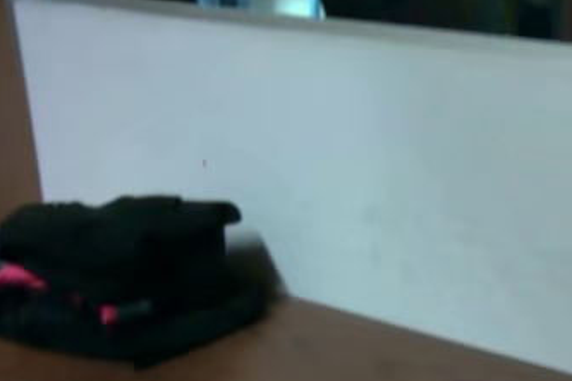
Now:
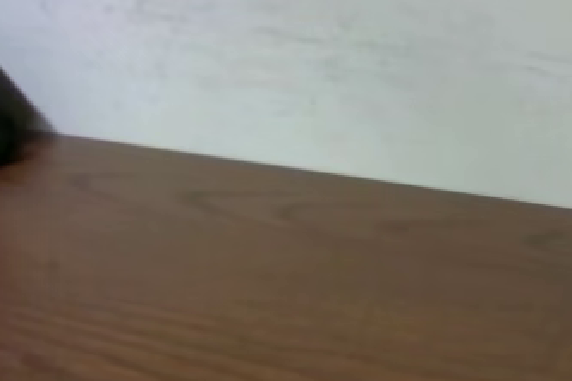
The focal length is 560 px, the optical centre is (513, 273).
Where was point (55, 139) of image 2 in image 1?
[288, 301]
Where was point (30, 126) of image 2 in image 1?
[273, 288]
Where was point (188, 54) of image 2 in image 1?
[398, 247]
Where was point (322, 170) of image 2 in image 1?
[485, 348]
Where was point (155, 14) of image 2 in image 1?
[380, 217]
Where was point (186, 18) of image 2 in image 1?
[402, 221]
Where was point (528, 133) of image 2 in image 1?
out of view
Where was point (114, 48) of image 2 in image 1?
[345, 239]
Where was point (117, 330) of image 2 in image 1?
out of view
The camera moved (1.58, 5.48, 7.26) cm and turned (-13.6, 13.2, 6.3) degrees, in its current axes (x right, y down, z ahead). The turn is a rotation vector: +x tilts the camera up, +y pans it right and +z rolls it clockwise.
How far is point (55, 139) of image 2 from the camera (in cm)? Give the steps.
In image 1: (288, 301)
Lens distortion: too large to triangulate
Depth by eye ≈ 60.2 cm
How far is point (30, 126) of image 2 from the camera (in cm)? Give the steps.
In image 1: (273, 288)
Lens distortion: too large to triangulate
Depth by eye ≈ 62.0 cm
